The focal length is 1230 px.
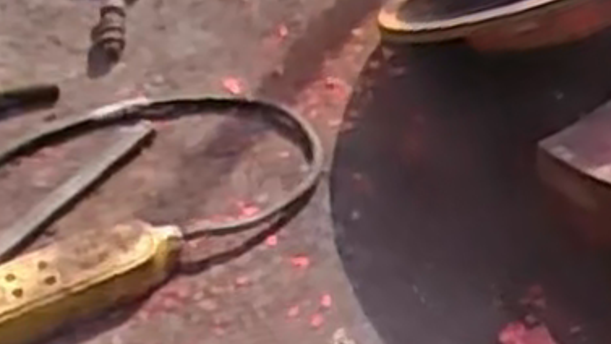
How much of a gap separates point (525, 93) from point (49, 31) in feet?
1.513

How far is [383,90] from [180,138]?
181 millimetres

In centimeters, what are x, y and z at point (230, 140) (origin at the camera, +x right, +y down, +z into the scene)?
(-6.4, -2.7, 107.0)

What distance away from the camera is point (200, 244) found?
0.971m

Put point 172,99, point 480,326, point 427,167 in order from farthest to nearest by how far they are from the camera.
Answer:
point 172,99
point 427,167
point 480,326

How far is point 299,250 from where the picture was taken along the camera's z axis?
967 mm

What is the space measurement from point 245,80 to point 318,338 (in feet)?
0.954

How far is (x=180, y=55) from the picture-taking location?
3.759 ft

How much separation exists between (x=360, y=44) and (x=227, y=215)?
0.749 ft

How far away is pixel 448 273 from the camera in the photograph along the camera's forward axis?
0.929m

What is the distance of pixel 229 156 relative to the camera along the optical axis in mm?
1060

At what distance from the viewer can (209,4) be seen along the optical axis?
3.946 feet

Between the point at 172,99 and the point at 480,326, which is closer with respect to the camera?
the point at 480,326

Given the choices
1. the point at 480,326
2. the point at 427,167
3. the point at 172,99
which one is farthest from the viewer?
the point at 172,99

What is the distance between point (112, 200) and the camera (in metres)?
1.017

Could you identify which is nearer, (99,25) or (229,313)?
(229,313)

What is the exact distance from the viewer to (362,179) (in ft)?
3.312

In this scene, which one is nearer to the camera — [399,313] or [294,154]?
[399,313]

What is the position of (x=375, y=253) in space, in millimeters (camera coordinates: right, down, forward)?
(54, 64, 955)

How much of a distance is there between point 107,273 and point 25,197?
140mm

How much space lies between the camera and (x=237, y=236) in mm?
982

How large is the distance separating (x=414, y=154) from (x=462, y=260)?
121 mm

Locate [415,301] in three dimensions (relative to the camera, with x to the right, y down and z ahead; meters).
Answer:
(0.083, 0.097, 0.922)
